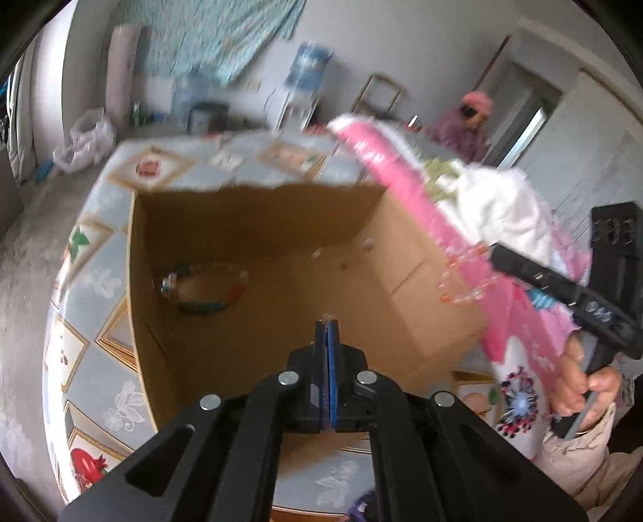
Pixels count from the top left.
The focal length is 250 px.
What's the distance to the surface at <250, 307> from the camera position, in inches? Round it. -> 10 inches.
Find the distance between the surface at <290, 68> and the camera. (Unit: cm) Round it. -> 131 centimeters.
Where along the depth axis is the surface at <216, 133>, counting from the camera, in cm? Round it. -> 126 centimeters.
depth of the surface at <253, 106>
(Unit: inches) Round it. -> 61 inches.
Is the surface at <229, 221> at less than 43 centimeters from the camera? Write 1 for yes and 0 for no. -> 1
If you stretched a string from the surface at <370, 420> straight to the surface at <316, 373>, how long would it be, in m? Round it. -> 0.03 meters.
